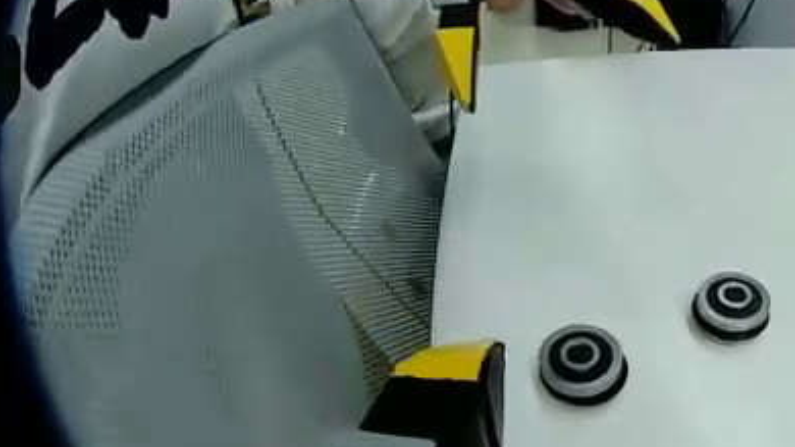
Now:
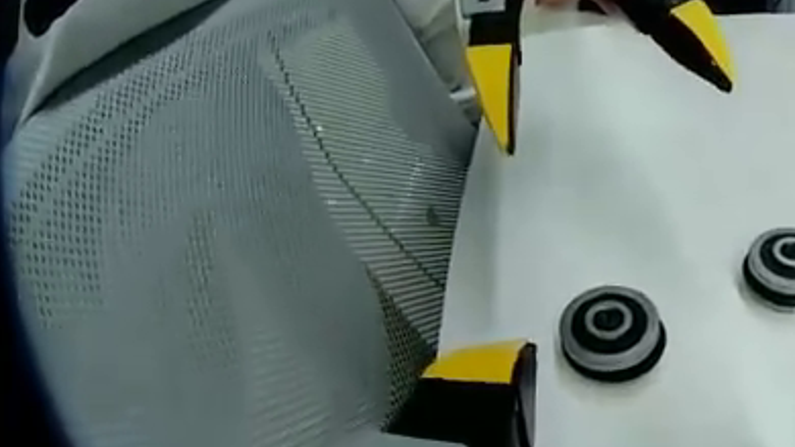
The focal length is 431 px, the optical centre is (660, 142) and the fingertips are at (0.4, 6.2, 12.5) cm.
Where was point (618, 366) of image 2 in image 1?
[588, 392]
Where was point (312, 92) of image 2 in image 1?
[295, 130]
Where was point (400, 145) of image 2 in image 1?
[375, 176]
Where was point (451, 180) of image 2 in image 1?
[422, 208]
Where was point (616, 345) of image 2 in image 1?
[587, 375]
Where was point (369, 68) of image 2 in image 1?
[345, 103]
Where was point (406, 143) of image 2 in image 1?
[378, 170]
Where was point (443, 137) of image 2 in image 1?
[413, 168]
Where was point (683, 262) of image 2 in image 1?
[640, 300]
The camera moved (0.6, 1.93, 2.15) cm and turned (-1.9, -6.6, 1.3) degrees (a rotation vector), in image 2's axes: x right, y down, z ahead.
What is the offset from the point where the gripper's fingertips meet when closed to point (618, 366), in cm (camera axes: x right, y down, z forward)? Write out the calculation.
Same point in image 1: (588, 392)
Lens distortion: too large to triangulate
Depth by eye ~ 14.8 cm
Right of the camera ~ -1.6 cm
Down from the camera ~ 8.5 cm
From the fingertips = (right, down, depth) - fingertips = (-1.6, 8.5, 14.8) - (0.4, 6.2, 12.5) = (-2.0, 2.3, 2.3) cm
Would the fingertips close on that exact spot? no
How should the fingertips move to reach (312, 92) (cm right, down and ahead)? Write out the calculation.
Same point in image 1: (295, 130)
Lens distortion: too large to triangulate
Depth by eye ~ 18.9 cm
Right of the camera ~ -20.2 cm
Down from the camera ~ -2.9 cm
From the fingertips = (right, down, depth) - fingertips = (-20.2, -2.9, 18.9) - (0.4, 6.2, 12.5) = (-20.6, -9.1, 6.4) cm
Would the fingertips close on that exact spot? no
